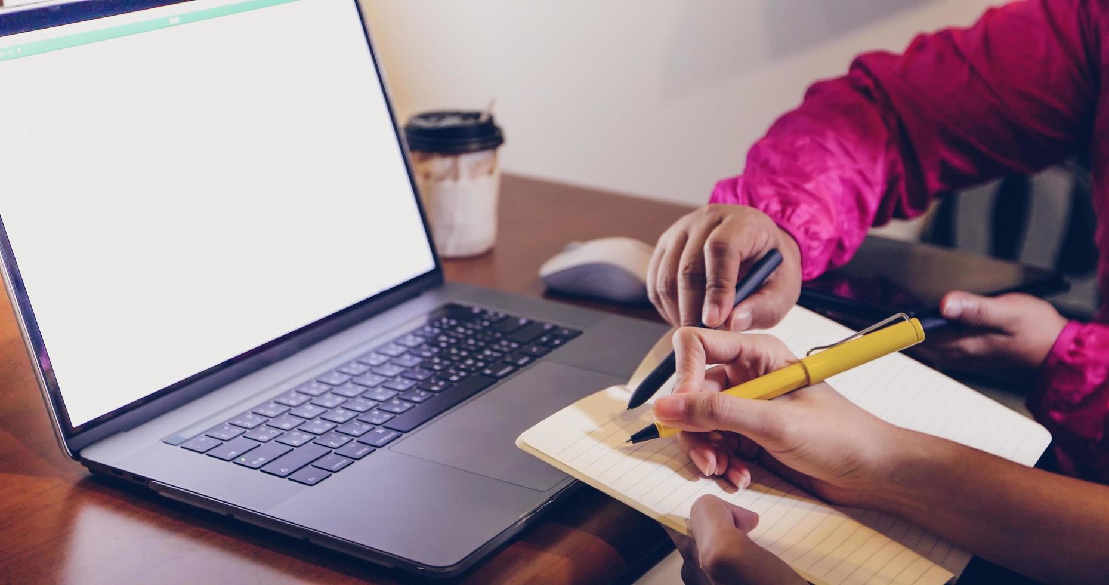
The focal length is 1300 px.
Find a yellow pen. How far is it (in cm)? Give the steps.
Position in the image: (816, 366)
Edges: (628, 442), (920, 326)
Size in the image = √((920 − 628)² + (442 − 326)²) = 314 px
Real size ≈ 14.1 cm
Depth = focal length × real size / size in the image = 1300 × 14.1 / 314 = 58.4 cm
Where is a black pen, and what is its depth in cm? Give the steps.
Position in the image: (740, 296)
Edges: (628, 406), (779, 252)
Size in the image = √((779 − 628)² + (406 − 252)²) = 216 px
Real size ≈ 11.3 cm
Depth = focal length × real size / size in the image = 1300 × 11.3 / 216 = 68.0 cm
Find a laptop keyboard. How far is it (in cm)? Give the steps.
Position in the image: (380, 394)
Edges: (184, 448), (577, 331)
Size in the image = √((577 − 184)² + (448 − 331)²) = 410 px
Real size ≈ 20.1 cm
Depth = focal length × real size / size in the image = 1300 × 20.1 / 410 = 63.7 cm
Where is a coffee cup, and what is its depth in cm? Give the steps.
Position in the image: (457, 178)
Edges: (448, 110), (468, 255)
Size in the image = √((468 − 448)² + (255 − 110)²) = 146 px
Real size ≈ 9.3 cm
Depth = focal length × real size / size in the image = 1300 × 9.3 / 146 = 82.8 cm
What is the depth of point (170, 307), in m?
0.625
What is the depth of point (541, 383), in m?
0.654
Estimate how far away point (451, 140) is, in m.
0.812
